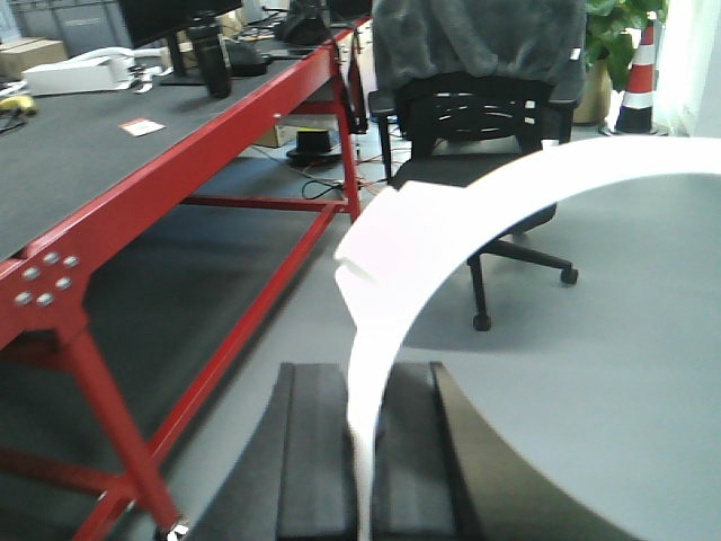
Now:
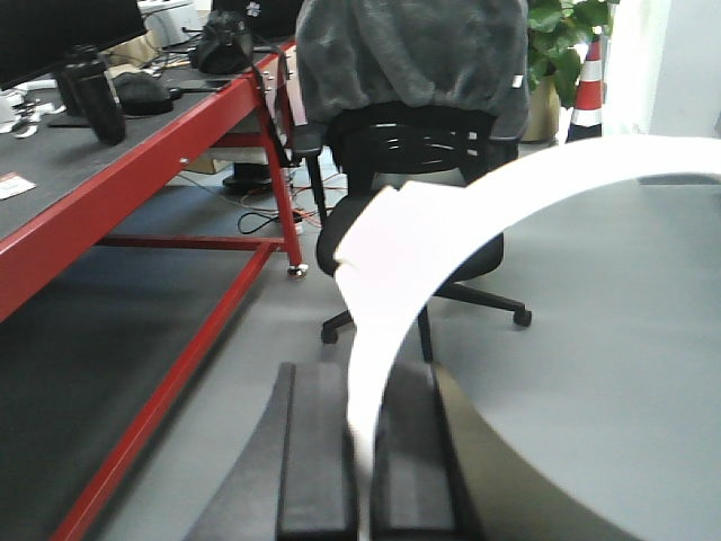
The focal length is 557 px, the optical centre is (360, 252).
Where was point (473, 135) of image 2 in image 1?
[531, 104]
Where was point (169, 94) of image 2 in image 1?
[263, 59]
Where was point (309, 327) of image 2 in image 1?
hidden
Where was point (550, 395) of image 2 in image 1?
[592, 340]
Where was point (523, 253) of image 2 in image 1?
[574, 218]
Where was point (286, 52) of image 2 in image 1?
[359, 28]
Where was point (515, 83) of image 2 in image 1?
[573, 56]
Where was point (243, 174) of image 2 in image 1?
[307, 146]
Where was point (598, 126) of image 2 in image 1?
[649, 109]
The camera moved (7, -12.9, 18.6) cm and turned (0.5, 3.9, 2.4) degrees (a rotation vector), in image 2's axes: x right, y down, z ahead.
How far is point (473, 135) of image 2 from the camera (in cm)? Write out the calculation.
Same point in image 1: (531, 104)
Lens distortion: small
With the camera's turn undone = (531, 104) rotated by (-0.5, -3.9, -2.4) degrees = (484, 106)
Disparity in y = 106 - 135 = -29 px
Pixels from centre = 106 - 252 = -146 px
Depth = (focal length · move down - pixels from centre · move ahead) / disparity = (557 · (-12.9) - (-146) · 18.6) / (-29) = (-7185.3 - (-2715.6)) / (-29) = -4469.7 / (-29) = 154.1 cm
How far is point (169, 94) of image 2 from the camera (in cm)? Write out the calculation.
Same point in image 1: (263, 59)
Lens distortion: small
With the camera's turn undone = (263, 59) rotated by (-0.5, -3.9, -2.4) degrees = (216, 67)
Disparity in x = 216 - 169 = 47 px
Pixels from centre = 216 - 360 = -144 px
Depth = (focal length · move right - pixels from centre · move ahead) / disparity = (557 · 7 - (-144) · 18.6) / 47 = (3899 - (-2678.4)) / 47 = 6577.4 / 47 = 139.9 cm
